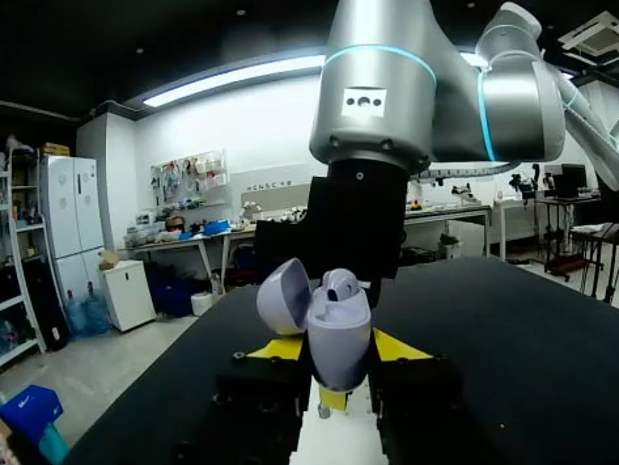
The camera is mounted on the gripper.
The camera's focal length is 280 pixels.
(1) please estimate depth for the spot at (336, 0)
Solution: about 2.2 meters
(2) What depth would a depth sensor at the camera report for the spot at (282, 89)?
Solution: about 3.0 meters
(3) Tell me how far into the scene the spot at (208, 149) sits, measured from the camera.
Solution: about 3.2 meters
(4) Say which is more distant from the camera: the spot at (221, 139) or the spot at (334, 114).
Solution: the spot at (221, 139)
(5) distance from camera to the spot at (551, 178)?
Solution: about 2.3 meters
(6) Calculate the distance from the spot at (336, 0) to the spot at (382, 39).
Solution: about 3.1 meters
